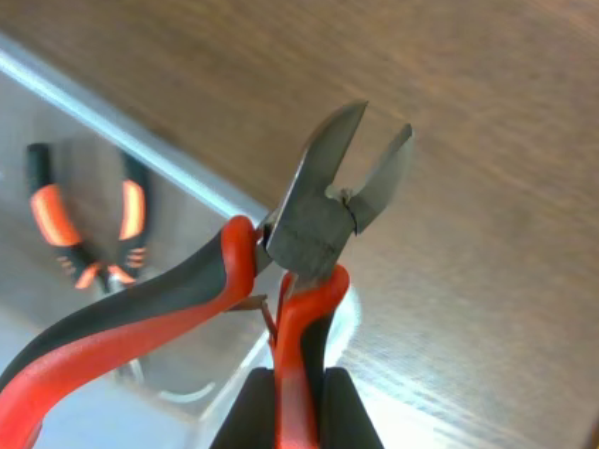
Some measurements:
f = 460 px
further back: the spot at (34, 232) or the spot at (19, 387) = spot at (34, 232)
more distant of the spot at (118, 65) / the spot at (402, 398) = spot at (402, 398)
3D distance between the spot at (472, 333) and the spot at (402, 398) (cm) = 6.7
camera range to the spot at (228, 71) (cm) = 27.8
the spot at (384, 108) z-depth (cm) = 28.4
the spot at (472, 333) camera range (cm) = 31.6
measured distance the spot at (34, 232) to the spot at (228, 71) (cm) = 16.5
